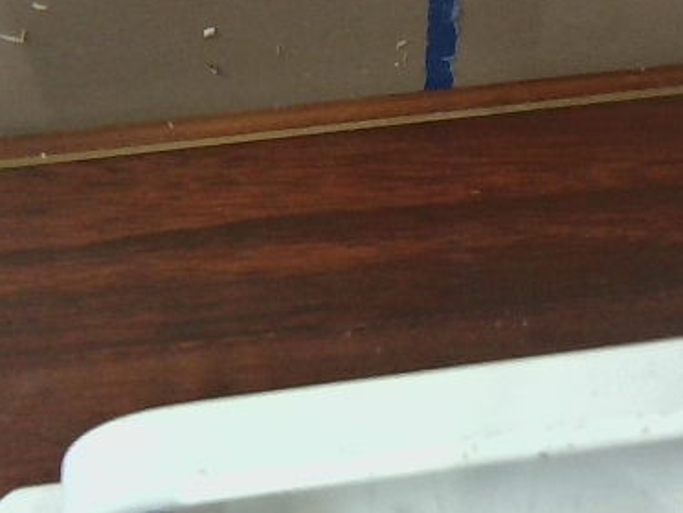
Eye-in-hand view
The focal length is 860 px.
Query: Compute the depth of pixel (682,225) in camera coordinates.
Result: Roughly 23.6 centimeters.
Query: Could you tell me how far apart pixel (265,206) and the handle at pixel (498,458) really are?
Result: Roughly 11.7 centimeters.
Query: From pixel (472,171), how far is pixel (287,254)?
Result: Roughly 6.2 centimeters.
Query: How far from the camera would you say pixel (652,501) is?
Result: Roughly 17.7 centimeters.
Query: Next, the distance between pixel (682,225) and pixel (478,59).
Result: Roughly 8.5 centimeters.
